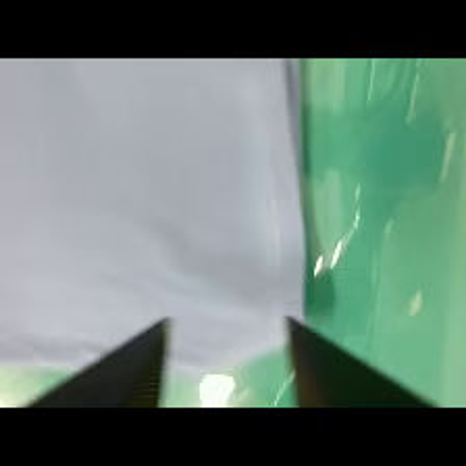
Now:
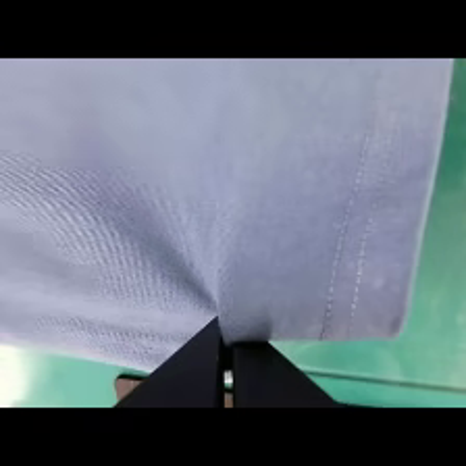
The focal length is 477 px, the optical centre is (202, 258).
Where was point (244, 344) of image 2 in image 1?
on the gripper
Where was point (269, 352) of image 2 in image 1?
on the gripper
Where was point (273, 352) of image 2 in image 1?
on the gripper
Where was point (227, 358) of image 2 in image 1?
on the gripper
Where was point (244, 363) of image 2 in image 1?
on the gripper
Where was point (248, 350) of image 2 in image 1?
on the gripper
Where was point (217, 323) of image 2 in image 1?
on the gripper
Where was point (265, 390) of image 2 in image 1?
on the gripper
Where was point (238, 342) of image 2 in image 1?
on the gripper
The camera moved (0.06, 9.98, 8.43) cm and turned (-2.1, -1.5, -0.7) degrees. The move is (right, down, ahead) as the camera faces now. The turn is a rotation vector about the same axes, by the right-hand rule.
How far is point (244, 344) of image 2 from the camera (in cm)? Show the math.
Same point in image 1: it moves with the camera, so can't triangulate
Depth ≈ 14.0 cm
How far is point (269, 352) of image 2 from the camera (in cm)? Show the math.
Same point in image 1: it moves with the camera, so can't triangulate
Depth ≈ 13.3 cm
